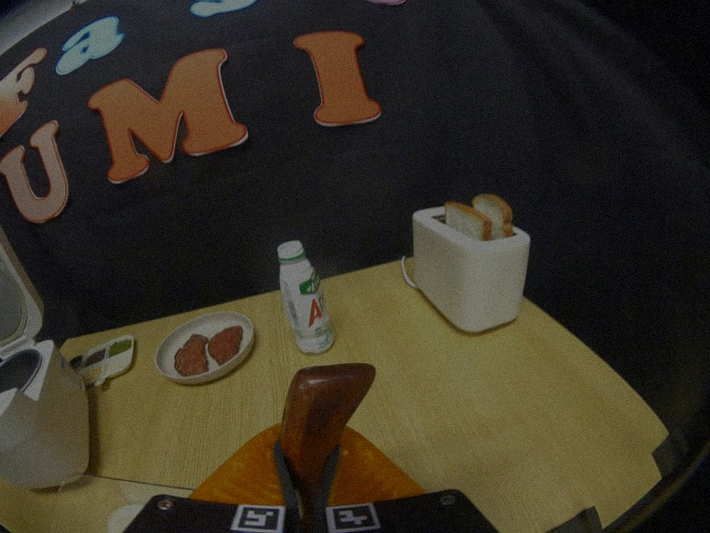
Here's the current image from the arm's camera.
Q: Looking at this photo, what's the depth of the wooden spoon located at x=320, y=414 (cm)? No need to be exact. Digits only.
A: 9
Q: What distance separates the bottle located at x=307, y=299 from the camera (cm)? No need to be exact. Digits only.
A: 40
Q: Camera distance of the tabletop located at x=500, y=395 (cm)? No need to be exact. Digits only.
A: 30
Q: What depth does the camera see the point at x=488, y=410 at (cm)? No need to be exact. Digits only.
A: 28
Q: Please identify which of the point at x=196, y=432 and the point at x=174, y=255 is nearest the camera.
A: point at x=196, y=432
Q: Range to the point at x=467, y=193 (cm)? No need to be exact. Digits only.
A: 71
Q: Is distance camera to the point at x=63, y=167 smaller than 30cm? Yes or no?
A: no
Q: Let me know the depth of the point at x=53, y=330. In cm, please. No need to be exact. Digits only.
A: 65
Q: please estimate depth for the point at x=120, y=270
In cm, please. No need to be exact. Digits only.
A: 62
